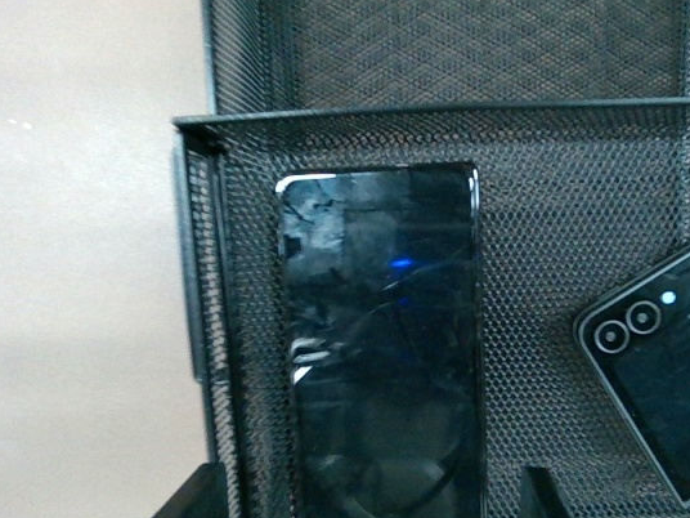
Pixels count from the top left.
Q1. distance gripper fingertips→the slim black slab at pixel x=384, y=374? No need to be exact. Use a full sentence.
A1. The gap between the jaw tips and the slim black slab at pixel x=384, y=374 is about 0.04 m.

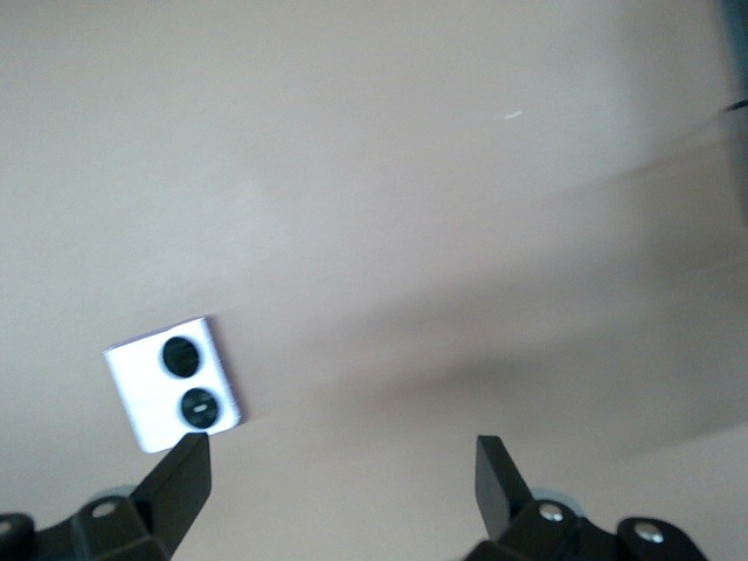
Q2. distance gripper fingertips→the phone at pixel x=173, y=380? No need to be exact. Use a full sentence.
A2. The gap between the jaw tips and the phone at pixel x=173, y=380 is about 0.23 m.

